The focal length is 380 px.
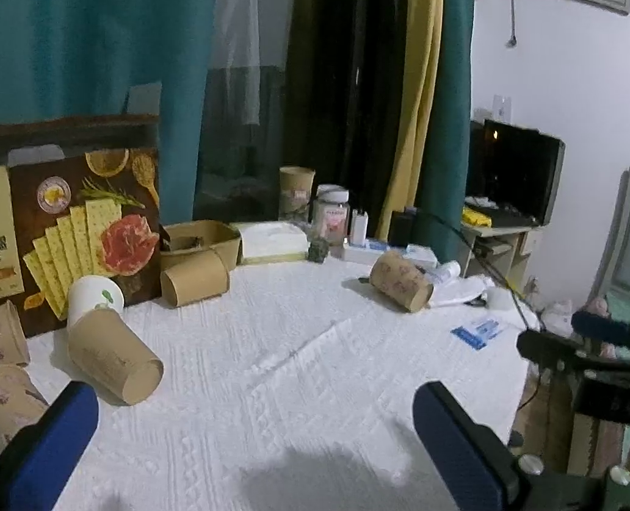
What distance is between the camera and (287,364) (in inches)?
16.29

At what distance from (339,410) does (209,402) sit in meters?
0.130

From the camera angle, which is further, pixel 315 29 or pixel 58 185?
pixel 315 29

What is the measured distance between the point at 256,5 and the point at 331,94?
1.736 ft

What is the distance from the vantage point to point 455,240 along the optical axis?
122.9 centimetres

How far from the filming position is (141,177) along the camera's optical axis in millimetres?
431

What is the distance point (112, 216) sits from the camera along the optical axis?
0.414 metres

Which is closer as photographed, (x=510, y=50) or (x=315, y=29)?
(x=315, y=29)

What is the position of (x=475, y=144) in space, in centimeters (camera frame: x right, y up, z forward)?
(81.3, 55.0, 170.2)

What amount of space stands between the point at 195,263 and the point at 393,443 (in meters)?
0.344

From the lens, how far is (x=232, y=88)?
138.3 centimetres

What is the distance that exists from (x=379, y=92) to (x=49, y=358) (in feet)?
3.940

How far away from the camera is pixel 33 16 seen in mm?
321

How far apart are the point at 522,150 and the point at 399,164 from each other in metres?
1.030

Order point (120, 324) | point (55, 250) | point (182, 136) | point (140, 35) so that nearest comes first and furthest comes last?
point (120, 324) → point (55, 250) → point (140, 35) → point (182, 136)

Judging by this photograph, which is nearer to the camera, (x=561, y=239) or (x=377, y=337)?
(x=377, y=337)

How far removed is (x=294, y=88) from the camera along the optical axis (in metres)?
1.300

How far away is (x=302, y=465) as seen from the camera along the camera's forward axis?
0.935 feet

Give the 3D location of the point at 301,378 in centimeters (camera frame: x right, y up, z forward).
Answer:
(-1.3, -13.4, 39.6)

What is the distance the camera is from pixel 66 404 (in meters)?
0.082

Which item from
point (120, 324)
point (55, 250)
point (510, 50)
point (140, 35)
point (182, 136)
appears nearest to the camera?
point (120, 324)

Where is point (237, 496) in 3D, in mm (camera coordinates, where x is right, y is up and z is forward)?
(-54, -186, 244)

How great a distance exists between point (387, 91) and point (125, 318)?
1.069 meters
